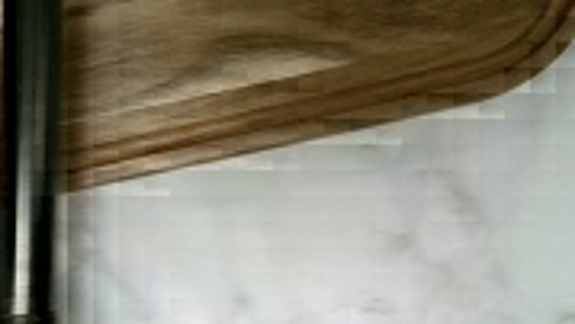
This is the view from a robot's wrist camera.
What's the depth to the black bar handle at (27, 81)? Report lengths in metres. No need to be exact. Roughly 0.32 m.
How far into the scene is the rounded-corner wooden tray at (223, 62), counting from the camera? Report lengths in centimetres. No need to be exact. Roughly 39 cm.
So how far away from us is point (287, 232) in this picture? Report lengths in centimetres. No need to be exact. Roughly 41 cm.
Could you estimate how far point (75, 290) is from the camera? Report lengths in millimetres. Roughly 401 mm.
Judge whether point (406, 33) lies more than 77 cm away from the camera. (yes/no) No.
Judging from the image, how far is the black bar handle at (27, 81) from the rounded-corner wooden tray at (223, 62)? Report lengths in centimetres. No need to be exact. Roughly 9 cm.
